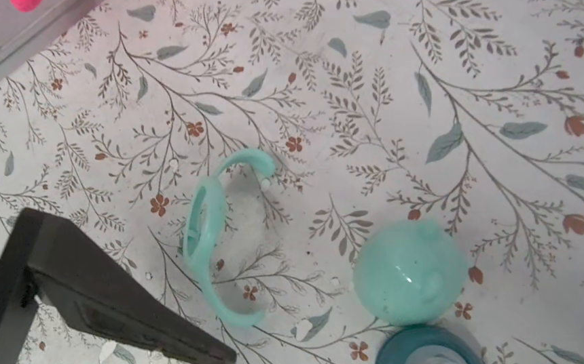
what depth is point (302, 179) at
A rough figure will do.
40 centimetres
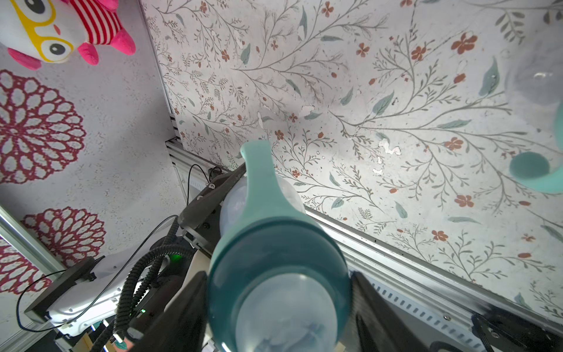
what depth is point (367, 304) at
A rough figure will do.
8 centimetres
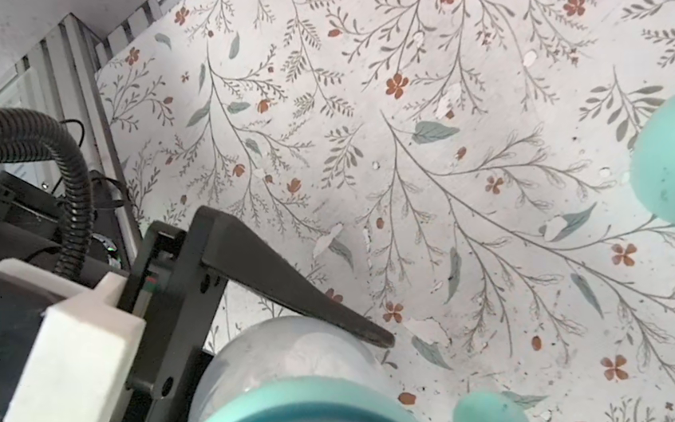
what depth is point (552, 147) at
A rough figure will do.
36 centimetres
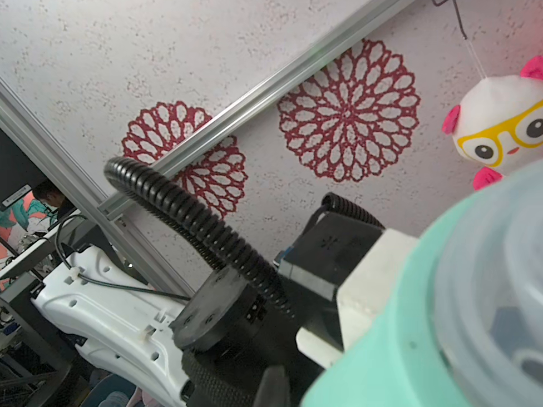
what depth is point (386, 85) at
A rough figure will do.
50 centimetres
